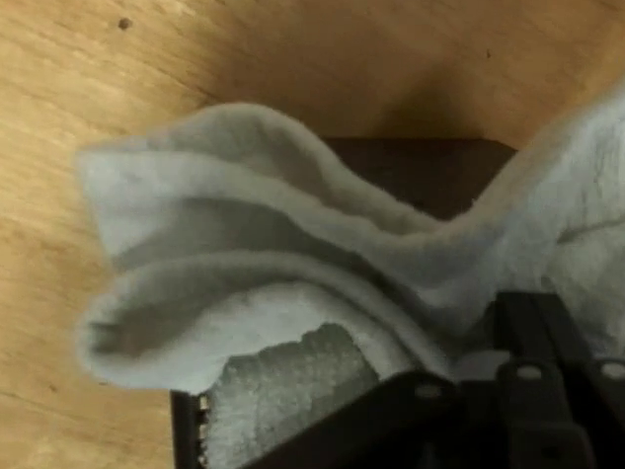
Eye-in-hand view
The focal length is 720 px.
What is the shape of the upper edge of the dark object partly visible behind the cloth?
The upper edge is straight, with an angled corner at its right end.
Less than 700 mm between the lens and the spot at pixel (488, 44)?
yes
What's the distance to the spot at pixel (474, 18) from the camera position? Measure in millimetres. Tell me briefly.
About 304 mm.
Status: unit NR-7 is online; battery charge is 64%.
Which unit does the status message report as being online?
NR-7
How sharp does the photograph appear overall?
The photograph appears rather soft and slightly blurred, with little fine detail.
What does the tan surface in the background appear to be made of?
Wood
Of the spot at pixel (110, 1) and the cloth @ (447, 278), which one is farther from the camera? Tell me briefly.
It's the spot at pixel (110, 1).
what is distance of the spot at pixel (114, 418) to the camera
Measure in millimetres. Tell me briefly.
Roughly 337 mm.
